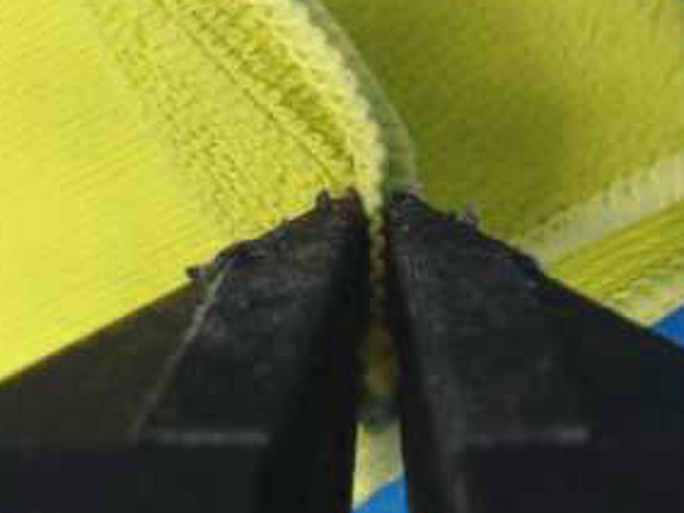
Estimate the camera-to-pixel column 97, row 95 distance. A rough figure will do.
22 cm.
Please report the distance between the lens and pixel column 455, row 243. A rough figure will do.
14 cm.
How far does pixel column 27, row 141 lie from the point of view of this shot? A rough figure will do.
23 cm.
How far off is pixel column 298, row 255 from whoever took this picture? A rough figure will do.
13 cm.
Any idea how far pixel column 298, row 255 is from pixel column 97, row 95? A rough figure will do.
10 cm.
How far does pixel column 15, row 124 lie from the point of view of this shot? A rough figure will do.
23 cm.
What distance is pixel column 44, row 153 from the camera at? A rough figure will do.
23 cm.
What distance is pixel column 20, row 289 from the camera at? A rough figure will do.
23 cm.
